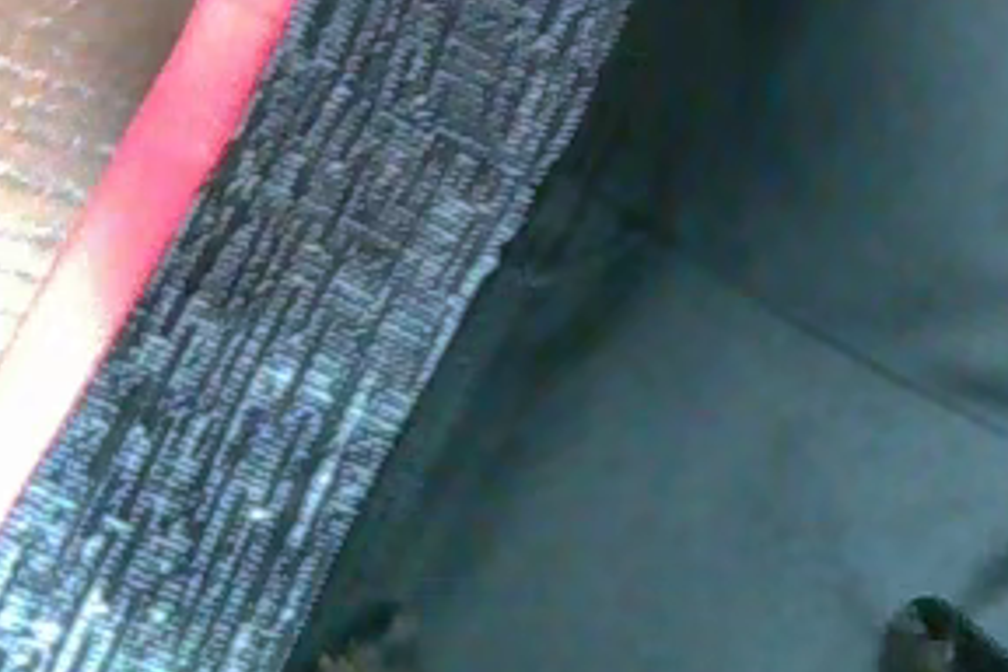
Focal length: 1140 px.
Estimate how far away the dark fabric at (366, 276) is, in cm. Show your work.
True size: about 3.4 cm
Opposite edges: (205, 195), (458, 323)
Size in pixels = sqrt((458 - 205)^2 + (323 - 195)^2) = 284 px
Distance from the camera = focal length * true size / size in pixels = 1140 * 3.4 / 284 = 13.6 cm
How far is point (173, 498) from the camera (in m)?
0.137
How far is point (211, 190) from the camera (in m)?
0.135
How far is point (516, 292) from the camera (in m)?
0.148
